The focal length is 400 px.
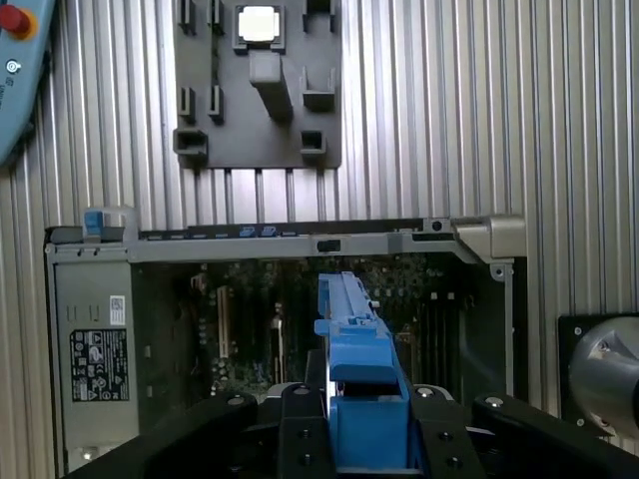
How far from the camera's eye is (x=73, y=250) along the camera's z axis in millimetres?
340

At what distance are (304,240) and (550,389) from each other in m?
0.426

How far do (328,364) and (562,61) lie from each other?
57.0 cm

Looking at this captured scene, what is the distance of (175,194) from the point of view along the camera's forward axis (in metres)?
0.507

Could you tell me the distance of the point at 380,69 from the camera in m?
0.513

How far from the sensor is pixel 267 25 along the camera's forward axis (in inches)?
19.21

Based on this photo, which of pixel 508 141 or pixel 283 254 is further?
pixel 508 141

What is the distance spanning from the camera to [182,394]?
18.23 inches

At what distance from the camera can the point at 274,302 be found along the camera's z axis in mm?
497

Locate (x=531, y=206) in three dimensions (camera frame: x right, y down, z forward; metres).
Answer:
(0.276, -0.051, 0.511)

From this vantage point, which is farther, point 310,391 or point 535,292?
point 535,292

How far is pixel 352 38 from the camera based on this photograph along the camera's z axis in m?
0.514

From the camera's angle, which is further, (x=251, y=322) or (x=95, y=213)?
(x=251, y=322)

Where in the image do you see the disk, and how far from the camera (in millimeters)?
(354,359), 119 millimeters

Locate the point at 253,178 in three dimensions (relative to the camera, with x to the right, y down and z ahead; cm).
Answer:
(-8.5, -8.6, 50.9)

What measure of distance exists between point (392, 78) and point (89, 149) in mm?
403

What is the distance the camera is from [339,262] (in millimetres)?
494

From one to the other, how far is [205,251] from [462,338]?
0.337m
